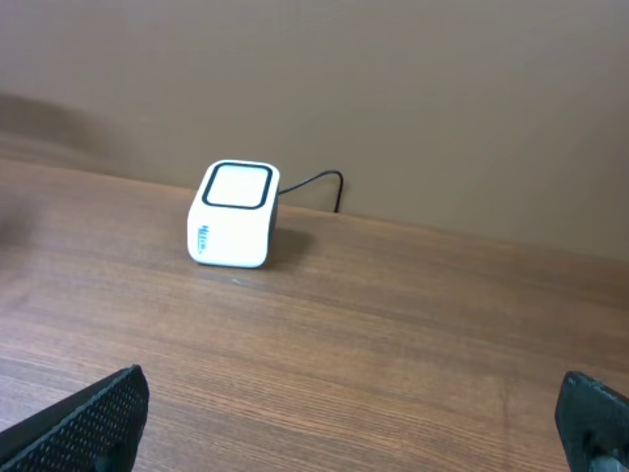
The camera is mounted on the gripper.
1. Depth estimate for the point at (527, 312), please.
43.7 cm
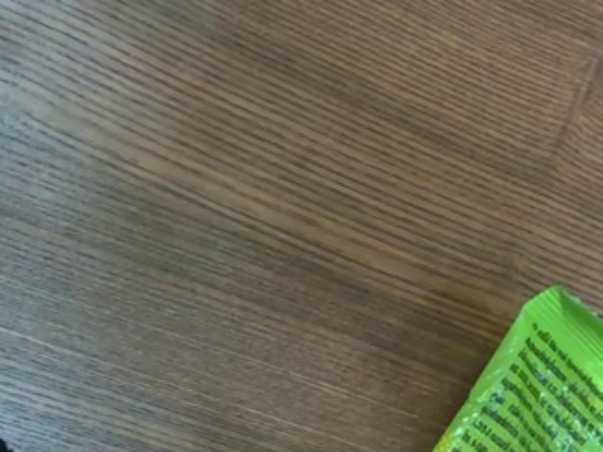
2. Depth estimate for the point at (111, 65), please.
18.7 cm
